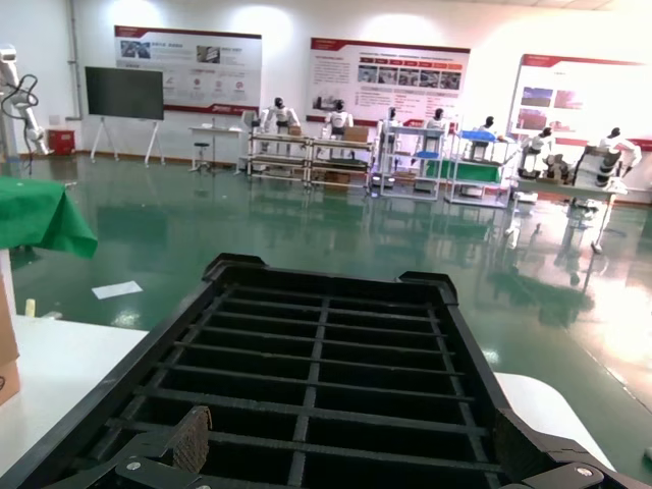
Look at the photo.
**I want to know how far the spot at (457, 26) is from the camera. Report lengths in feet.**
Approximately 19.2 feet.

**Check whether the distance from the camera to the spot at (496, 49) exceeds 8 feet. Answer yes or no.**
yes

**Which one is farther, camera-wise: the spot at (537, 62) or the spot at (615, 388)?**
the spot at (537, 62)

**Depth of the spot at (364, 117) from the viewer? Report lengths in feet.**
It's about 20.7 feet away.

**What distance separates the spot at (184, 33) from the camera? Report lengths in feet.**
It's 20.8 feet away.

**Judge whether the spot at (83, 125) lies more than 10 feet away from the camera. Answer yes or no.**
yes

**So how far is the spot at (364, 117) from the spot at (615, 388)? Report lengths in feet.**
approx 17.0 feet

